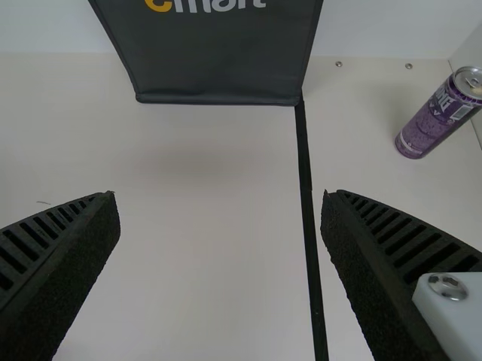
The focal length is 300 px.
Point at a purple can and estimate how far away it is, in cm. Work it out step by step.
Location: (435, 120)
Edge pixels: (429, 97), (457, 129)
Apparent size = √((457 − 429)² + (129 − 97)²) = 43 px
Actual size ≈ 5.8 cm
Distance from the camera = focal length × actual size ÷ apparent size = 300 × 5.8 ÷ 43 = 40.5 cm
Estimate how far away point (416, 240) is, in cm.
7.9
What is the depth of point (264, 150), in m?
0.501
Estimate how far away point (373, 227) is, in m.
0.088
